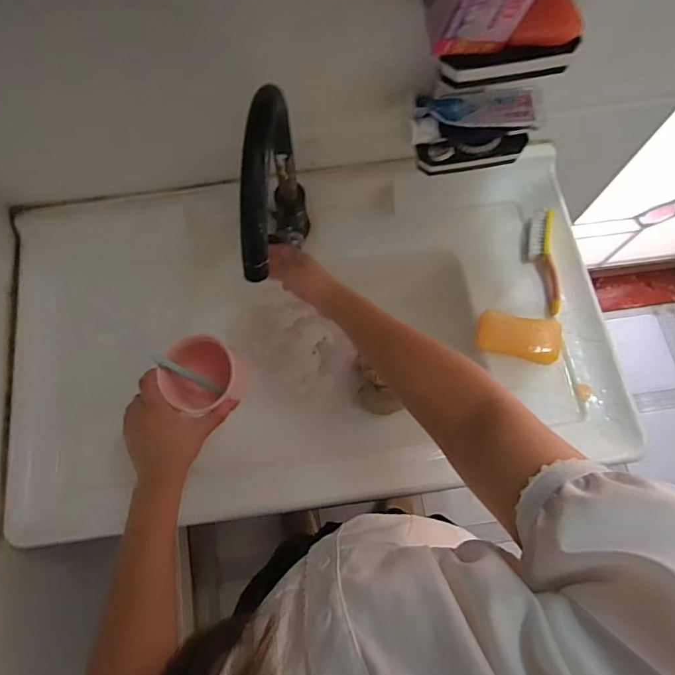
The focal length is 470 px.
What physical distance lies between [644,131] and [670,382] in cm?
113.0

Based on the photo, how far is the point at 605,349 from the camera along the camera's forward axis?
2.116ft

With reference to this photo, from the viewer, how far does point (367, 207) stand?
75.2cm

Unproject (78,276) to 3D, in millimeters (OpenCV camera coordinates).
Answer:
(-373, -88, 654)

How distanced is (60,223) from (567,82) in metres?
0.741

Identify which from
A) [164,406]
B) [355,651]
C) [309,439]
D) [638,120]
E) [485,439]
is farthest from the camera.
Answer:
[638,120]

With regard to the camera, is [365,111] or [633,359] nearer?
[365,111]

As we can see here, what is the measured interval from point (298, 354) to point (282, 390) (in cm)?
6.8

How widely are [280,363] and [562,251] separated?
44.2 centimetres

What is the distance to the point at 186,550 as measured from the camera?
127.7 cm

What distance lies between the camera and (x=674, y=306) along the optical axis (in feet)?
5.537

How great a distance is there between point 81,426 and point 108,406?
0.137ft

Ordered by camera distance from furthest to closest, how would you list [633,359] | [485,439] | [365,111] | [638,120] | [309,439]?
[633,359]
[638,120]
[309,439]
[365,111]
[485,439]

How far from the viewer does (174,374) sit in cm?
51.0

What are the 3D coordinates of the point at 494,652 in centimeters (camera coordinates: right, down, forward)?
(6.7, 13.6, 20.4)

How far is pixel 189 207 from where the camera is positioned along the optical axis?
695 mm

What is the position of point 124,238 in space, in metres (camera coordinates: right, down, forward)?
(-0.316, -0.146, 0.678)

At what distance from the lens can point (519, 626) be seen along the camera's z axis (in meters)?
0.213

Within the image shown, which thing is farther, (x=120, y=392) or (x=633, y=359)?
(x=633, y=359)

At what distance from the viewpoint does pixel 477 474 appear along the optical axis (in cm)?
37.3

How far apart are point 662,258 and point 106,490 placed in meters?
1.765

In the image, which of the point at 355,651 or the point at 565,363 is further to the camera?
the point at 565,363

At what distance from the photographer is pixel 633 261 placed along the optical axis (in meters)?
1.644
